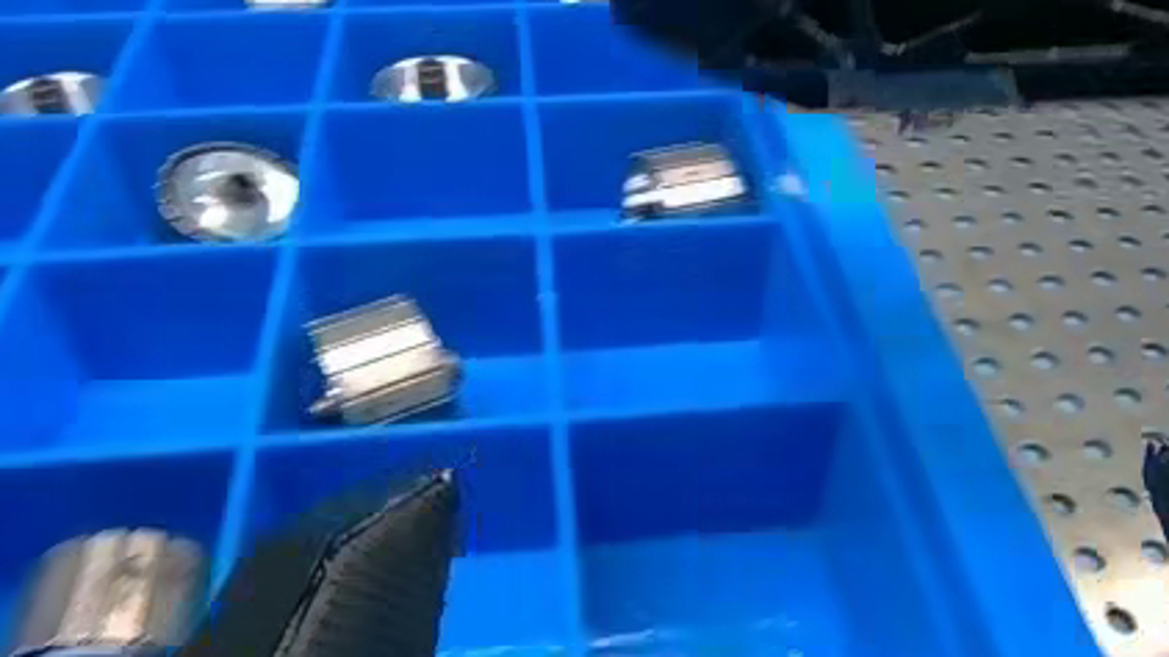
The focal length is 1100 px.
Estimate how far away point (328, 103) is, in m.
0.260
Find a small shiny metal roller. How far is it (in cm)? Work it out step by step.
Pixel: (220, 189)
Endpoints: (156, 191), (297, 191)
Size in pixels = 297 - 156 = 141 px
Physical size ≈ 3.0 cm
Depth = focal length × physical size / size in pixels = 1100 × 3.0 / 141 = 23.4 cm
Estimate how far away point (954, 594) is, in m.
0.156
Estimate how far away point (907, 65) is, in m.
0.132
